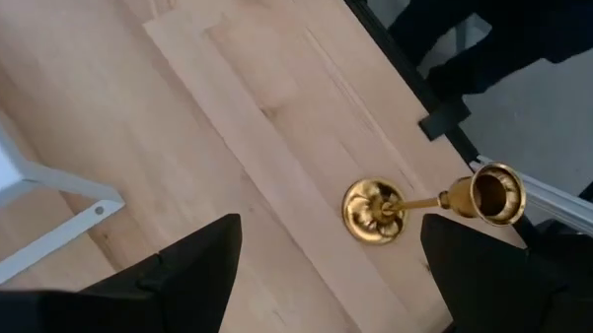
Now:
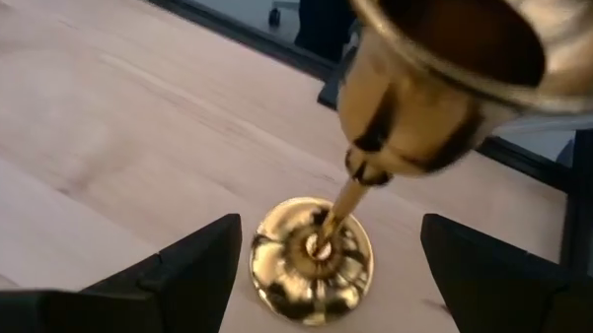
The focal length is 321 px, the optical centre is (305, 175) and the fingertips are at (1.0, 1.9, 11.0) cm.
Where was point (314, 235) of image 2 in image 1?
[387, 203]
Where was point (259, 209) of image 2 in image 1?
[361, 172]
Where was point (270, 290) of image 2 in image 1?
[353, 216]
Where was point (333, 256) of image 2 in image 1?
[390, 217]
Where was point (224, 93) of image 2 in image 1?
[366, 92]
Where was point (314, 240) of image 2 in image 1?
[387, 205]
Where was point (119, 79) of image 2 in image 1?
[309, 52]
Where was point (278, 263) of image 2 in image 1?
[364, 206]
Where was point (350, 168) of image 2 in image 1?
[440, 199]
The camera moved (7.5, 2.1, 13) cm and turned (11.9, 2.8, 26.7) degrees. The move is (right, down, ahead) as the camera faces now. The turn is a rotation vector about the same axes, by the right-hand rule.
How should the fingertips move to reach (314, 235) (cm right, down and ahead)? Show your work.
Same point in image 1: (387, 203)
Lens distortion: small
Without the rotation = (387, 203) rotated by (-11.9, -2.8, -26.7) degrees = (392, 231)
Shift in x = 392 - 314 = 78 px
Pixels from centre = 392 - 305 = 87 px
Depth = (focal length * move right - pixels from centre * move ahead) / shift = (321 * 7.5 - 87 * 13) / 78 = (2407.5 - 1131) / 78 = 1276.5 / 78 = 16.4 cm
Right of the camera = (x - centre x) * depth / focal length = (314 - 305) * 16.4 / 321 = 0.5 cm
Down from the camera = (y - centre y) * depth / focal length = (235 - 175) * 16.4 / 321 = 3.1 cm
From the fingertips = (right, down, depth) - fingertips = (0.5, 3.1, 16.4) - (1.0, 1.9, 11.0) = (-0.5, 1.2, 5.4) cm
Would closing now pinch that exact spot? no
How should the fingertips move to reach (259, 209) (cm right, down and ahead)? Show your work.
Same point in image 1: (361, 172)
Lens distortion: small
Without the rotation = (361, 172) rotated by (-11.9, -2.8, -26.7) degrees = (354, 215)
Shift in x = 354 - 259 = 95 px
Pixels from centre = 354 - 305 = 49 px
Depth = (focal length * move right - pixels from centre * move ahead) / shift = (321 * 7.5 - 49 * 13) / 95 = (2407.5 - 637) / 95 = 1770.5 / 95 = 18.6 cm
Right of the camera = (x - centre x) * depth / focal length = (259 - 305) * 18.6 / 321 = -2.7 cm
Down from the camera = (y - centre y) * depth / focal length = (209 - 175) * 18.6 / 321 = 2.0 cm
From the fingertips = (right, down, depth) - fingertips = (-2.7, 2.0, 18.6) - (1.0, 1.9, 11.0) = (-3.7, 0.1, 7.6) cm
Would closing now pinch that exact spot? no
